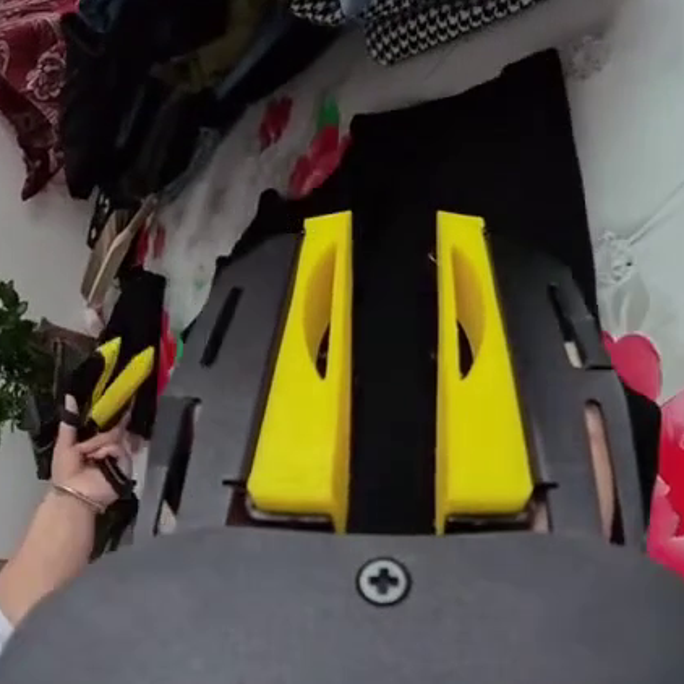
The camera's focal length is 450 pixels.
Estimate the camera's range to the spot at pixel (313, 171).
around 40.4 cm
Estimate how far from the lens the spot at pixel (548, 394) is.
around 7.4 cm
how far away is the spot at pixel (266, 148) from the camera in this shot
around 48.9 cm
